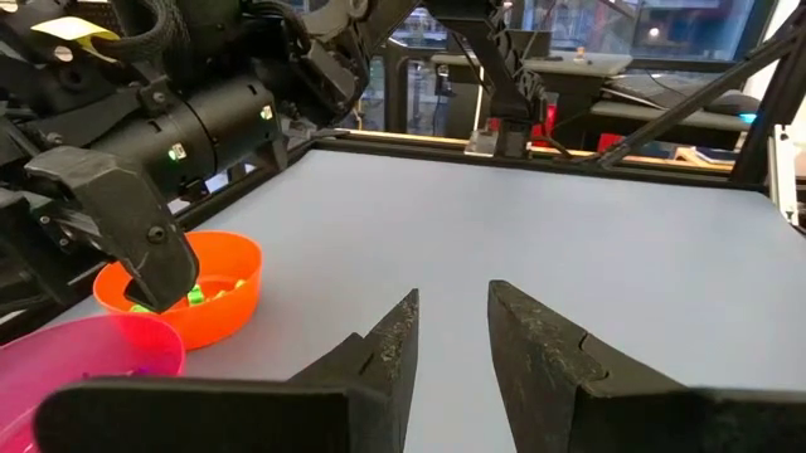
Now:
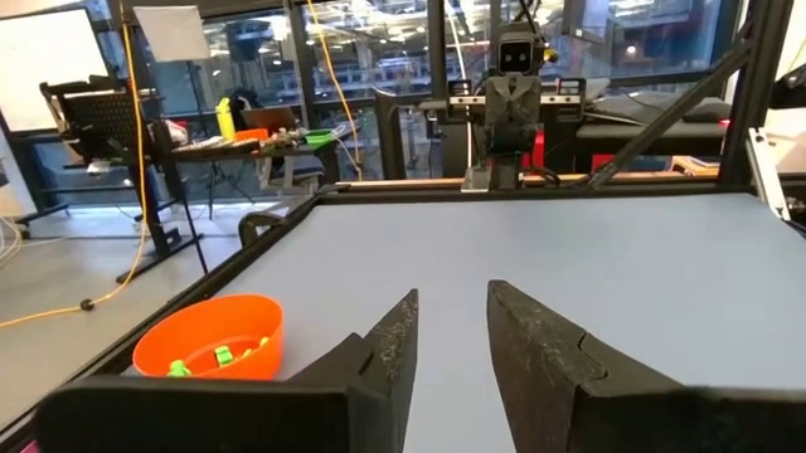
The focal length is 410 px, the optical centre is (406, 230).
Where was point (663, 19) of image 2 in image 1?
[693, 3]
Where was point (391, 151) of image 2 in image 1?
[395, 104]
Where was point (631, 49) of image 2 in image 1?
[654, 31]
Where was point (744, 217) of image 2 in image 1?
[753, 217]
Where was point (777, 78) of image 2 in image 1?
out of view
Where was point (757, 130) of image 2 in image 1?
[784, 127]
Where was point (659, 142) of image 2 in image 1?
[676, 129]
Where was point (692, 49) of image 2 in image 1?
[716, 39]
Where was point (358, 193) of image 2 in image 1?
[356, 141]
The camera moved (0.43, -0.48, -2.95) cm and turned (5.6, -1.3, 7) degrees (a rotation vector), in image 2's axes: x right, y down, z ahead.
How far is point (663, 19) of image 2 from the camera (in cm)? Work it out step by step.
Match in image 1: (693, 3)
Lens distortion: small
With the camera's turn undone = (693, 3) rotated by (-5.6, 1.3, -7) degrees = (665, 18)
Disparity in x = 665 - 663 = 2 px, too small to triangulate
Depth ≈ 327.4 cm
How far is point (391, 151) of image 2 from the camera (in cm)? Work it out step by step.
Match in image 1: (395, 104)
Lens distortion: small
With the camera's turn undone = (395, 104) rotated by (-5.6, 1.3, -7) degrees = (392, 148)
Disparity in y = 148 - 151 = -3 px, too small to triangulate
Depth ≈ 256.0 cm
